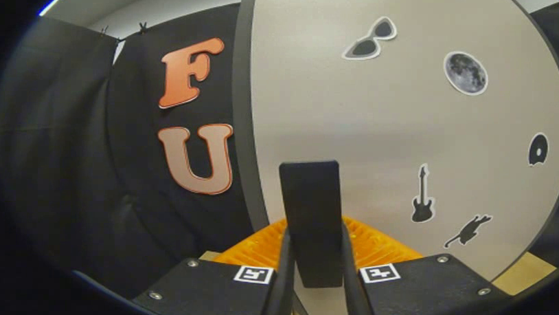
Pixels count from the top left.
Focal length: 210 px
Could you check if the surface at (207, 128) is closer to the camera than 300 millimeters? Answer: no
I want the one farther from the camera, the surface at (237, 175) or the surface at (383, 87). Answer: the surface at (237, 175)
Depth of the surface at (406, 64) from the viewer? Answer: 127 millimeters
checking depth order, the surface at (170, 167) or the surface at (312, 87) nearer the camera? Answer: the surface at (312, 87)
What distance separates the surface at (178, 83) from the camera? Answer: 649 millimeters
